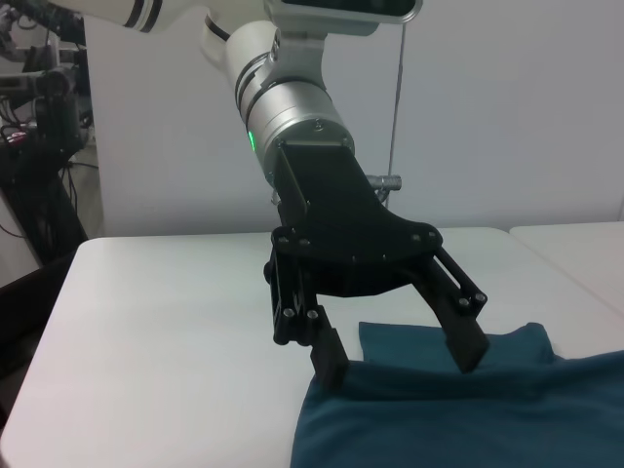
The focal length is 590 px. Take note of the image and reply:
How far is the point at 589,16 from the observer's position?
2.652 ft

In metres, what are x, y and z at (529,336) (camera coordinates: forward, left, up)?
(0.565, -0.201, -0.095)

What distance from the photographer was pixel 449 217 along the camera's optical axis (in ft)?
2.943

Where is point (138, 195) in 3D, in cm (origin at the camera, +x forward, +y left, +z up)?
(79.3, 23.9, 5.5)

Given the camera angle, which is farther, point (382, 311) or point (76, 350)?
point (382, 311)

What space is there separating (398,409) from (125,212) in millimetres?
490

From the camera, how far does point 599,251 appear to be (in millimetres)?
807

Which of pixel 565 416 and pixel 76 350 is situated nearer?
pixel 565 416

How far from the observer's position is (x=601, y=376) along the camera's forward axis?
519mm

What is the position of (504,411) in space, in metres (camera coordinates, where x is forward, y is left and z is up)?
(0.465, -0.146, -0.137)

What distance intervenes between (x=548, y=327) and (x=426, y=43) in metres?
0.401

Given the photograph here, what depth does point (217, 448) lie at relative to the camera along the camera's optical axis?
0.433 m

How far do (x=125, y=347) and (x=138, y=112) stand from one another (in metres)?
0.332

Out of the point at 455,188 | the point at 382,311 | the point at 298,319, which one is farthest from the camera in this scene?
the point at 455,188

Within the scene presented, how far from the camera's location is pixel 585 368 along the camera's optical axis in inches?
20.59

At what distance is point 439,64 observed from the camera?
802mm

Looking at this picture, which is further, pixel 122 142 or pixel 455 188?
pixel 455 188

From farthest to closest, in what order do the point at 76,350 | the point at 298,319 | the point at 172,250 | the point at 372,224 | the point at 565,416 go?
the point at 172,250 > the point at 76,350 > the point at 565,416 > the point at 372,224 > the point at 298,319

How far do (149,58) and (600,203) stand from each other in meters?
0.700

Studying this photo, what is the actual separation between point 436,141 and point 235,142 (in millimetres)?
285

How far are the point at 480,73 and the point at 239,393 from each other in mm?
559

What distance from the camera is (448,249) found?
79.1cm

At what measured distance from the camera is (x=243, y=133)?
0.785m
